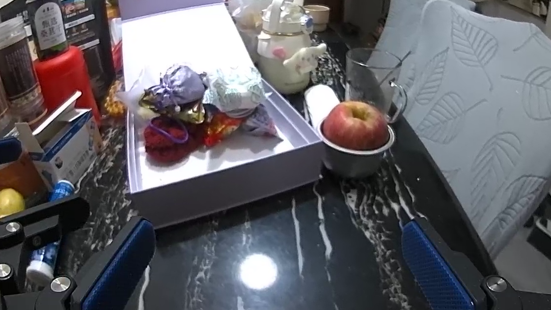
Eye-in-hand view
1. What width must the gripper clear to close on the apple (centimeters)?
~7.8cm
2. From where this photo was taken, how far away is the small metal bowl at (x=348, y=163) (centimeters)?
~34.6cm
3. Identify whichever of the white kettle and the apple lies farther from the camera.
The white kettle
